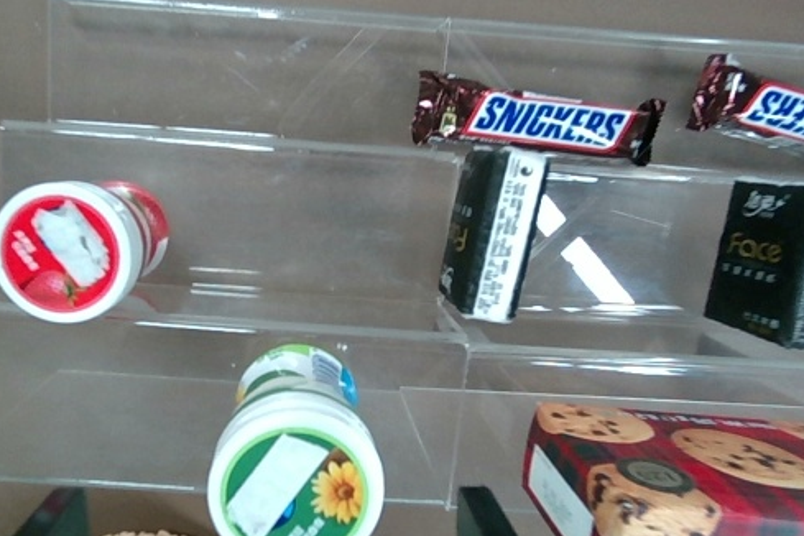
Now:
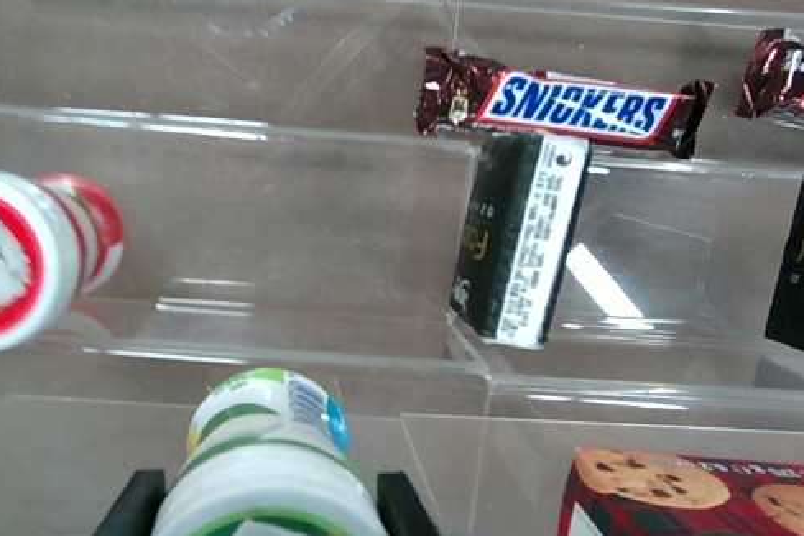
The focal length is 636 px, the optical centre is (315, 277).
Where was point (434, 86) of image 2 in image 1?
[427, 104]
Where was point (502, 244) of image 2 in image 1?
[477, 238]
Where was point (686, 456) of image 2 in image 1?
[627, 409]
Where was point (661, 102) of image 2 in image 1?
[621, 118]
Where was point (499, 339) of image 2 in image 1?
[475, 315]
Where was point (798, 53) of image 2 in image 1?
[738, 75]
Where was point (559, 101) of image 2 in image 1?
[534, 116]
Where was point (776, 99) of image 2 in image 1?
[720, 115]
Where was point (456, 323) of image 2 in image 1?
[444, 304]
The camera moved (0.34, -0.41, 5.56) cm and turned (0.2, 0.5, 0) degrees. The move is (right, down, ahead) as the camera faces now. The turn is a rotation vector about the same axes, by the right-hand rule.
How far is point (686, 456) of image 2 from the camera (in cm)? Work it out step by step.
In image 1: (627, 409)
Lens distortion: small
Without the rotation = (627, 409) rotated by (-0.2, -0.5, 0) degrees = (620, 411)
Parallax in x = 620 - 686 = -66 px
Pixels from centre = 620 - 315 = 305 px
Depth = (focal length * move right - pixels from centre * move ahead) / parallax = (636 * 0.34 - 305 * 5.56) / (-66) = (216.24 - 1695.8) / (-66) = -1479.56 / (-66) = 22.4 cm
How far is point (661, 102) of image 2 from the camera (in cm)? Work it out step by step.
In image 1: (621, 118)
Lens distortion: small
Without the rotation = (621, 118) rotated by (-0.2, -0.5, 0) degrees = (614, 121)
Parallax in x = 614 - 661 = -47 px
Pixels from centre = 614 - 315 = 299 px
Depth = (focal length * move right - pixels from centre * move ahead) / parallax = (636 * 0.34 - 299 * 5.56) / (-47) = (216.24 - 1662.44) / (-47) = -1446.2 / (-47) = 30.8 cm
